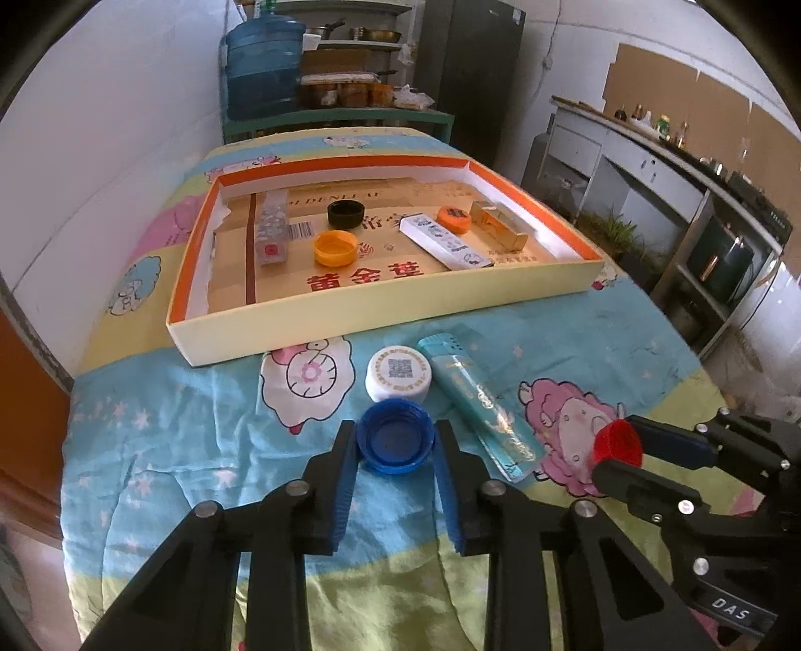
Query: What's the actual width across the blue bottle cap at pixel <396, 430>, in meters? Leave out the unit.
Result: 0.030
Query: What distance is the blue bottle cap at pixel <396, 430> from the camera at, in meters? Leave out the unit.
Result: 0.122
